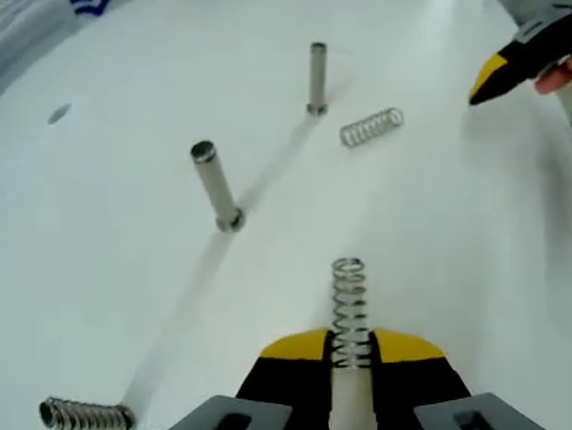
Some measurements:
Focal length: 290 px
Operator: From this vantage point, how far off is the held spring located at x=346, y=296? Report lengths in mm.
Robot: 136
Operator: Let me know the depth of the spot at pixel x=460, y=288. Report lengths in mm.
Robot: 131
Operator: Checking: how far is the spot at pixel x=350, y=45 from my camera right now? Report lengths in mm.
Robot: 294
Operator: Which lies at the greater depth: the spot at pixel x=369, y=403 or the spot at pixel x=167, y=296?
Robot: spot at pixel x=167, y=296
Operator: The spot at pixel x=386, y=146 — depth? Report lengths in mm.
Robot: 193
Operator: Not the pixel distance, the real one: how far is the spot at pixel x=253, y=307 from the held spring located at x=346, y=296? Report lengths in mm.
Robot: 47
